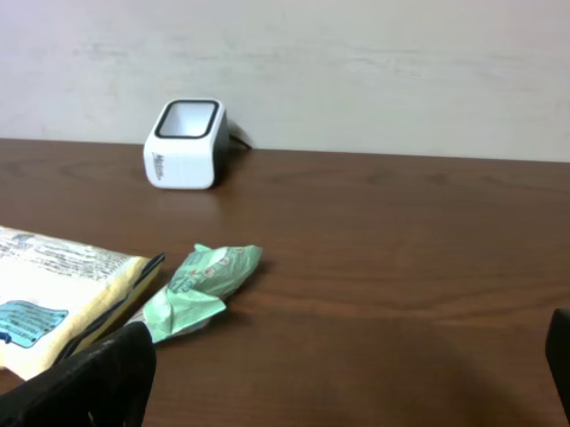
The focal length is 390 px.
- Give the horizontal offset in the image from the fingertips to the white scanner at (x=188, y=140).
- 19.1 cm to the left.
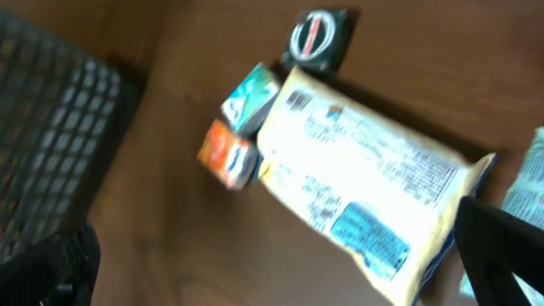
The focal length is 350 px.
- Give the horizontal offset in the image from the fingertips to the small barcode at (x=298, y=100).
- 3.0 cm to the right.
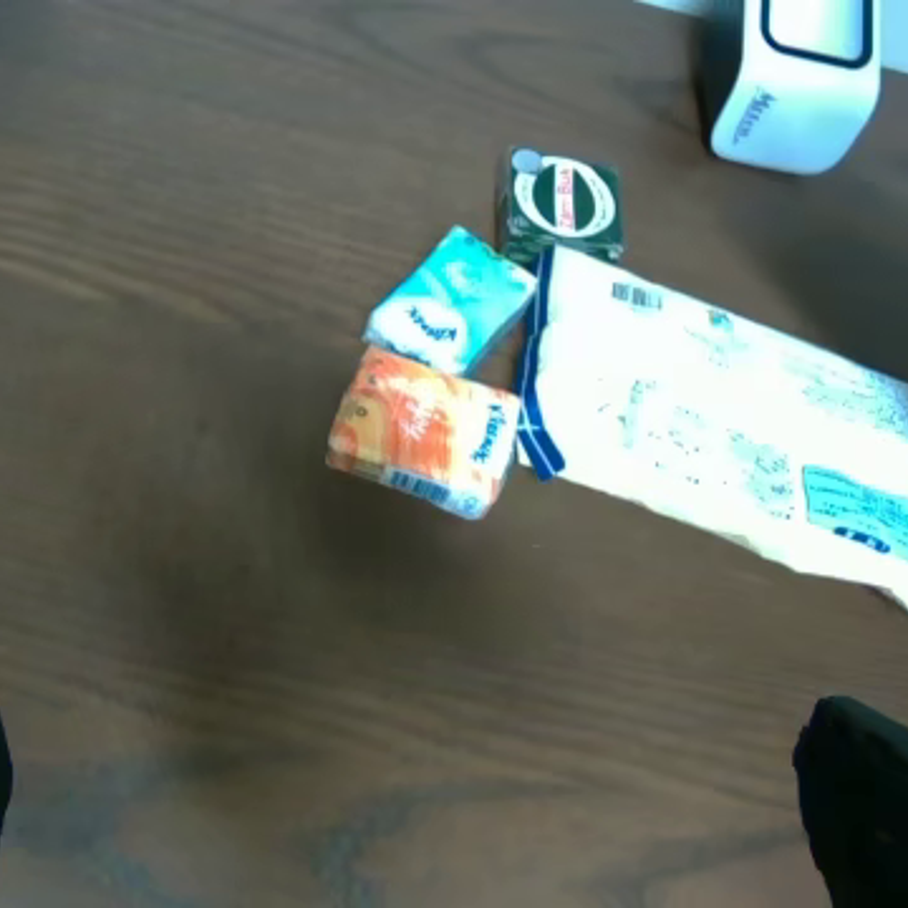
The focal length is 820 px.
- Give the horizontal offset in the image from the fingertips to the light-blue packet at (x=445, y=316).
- 2.1 cm to the right.
